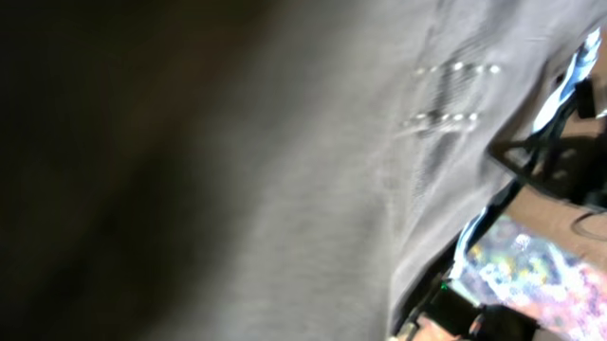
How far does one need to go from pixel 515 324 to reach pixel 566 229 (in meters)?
0.642

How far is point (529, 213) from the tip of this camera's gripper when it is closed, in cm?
107.5

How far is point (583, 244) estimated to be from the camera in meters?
0.857

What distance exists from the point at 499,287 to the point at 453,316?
0.644m

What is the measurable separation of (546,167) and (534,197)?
2.339ft

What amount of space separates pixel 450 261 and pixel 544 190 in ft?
1.007

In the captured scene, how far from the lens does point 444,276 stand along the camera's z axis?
22.23 inches

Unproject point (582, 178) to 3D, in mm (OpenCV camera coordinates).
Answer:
(266, 7, 292)

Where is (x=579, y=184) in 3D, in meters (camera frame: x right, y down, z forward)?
(0.264, 0.012, 0.292)

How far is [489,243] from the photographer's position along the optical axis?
3.233ft

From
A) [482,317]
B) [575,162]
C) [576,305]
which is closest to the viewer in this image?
[575,162]

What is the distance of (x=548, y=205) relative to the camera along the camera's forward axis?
0.868m

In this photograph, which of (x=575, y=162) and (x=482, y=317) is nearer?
(x=575, y=162)

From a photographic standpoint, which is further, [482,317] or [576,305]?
[576,305]

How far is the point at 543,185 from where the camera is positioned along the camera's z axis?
1.008 ft

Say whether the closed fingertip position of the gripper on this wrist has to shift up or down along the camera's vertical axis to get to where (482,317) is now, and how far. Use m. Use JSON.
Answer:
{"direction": "down", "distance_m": 0.180}

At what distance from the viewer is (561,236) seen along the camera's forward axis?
2.920 feet

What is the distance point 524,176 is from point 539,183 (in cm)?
1.4

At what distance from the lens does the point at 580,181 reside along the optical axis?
0.957 ft

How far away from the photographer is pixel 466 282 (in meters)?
0.993

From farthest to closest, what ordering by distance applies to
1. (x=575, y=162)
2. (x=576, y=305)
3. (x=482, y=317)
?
(x=576, y=305), (x=482, y=317), (x=575, y=162)

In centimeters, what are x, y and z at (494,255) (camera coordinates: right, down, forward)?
(60.6, 26.8, 97.3)

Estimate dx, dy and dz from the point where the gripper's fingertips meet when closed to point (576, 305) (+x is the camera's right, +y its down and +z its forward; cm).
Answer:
(75.8, 34.1, 75.6)

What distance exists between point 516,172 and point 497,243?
0.797 m

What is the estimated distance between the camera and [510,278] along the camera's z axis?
94.1cm
